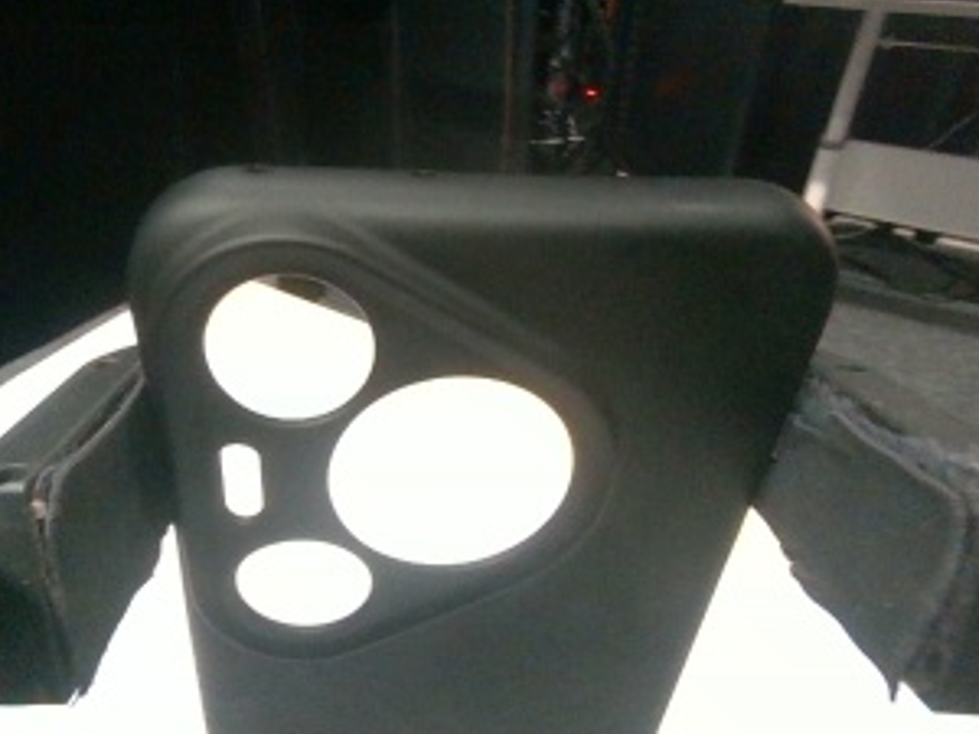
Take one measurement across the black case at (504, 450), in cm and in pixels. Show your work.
Real size ≈ 7.1 cm
Edges: (168, 450), (768, 450)
Size in the image = 768 - 168 = 600 px
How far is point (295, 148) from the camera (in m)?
1.509
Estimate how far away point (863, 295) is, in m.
1.635
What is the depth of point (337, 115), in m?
1.481
